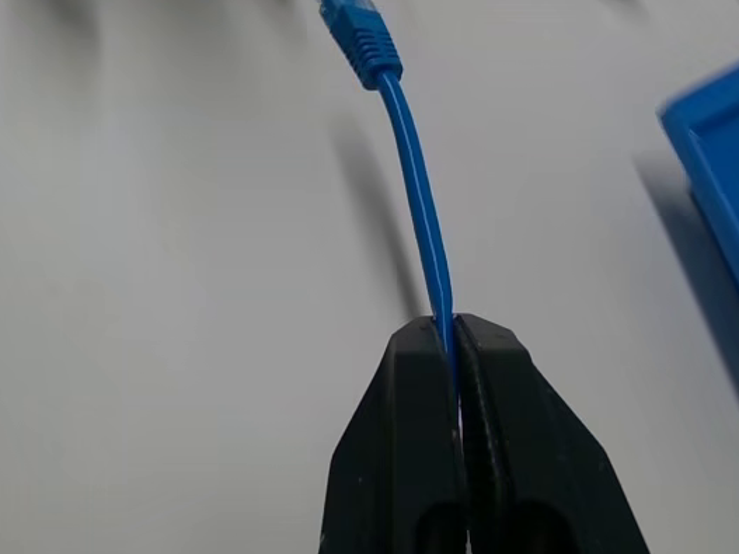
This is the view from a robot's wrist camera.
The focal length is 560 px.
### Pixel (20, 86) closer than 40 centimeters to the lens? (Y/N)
Y

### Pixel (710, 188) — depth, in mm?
That's 172 millimeters.

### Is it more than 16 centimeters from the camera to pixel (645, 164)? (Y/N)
Y

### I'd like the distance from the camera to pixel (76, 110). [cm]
It's 18.6 centimeters away.

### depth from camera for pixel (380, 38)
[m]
Its depth is about 0.127 meters.

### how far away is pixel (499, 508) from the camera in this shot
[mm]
I'd say 61 millimeters.

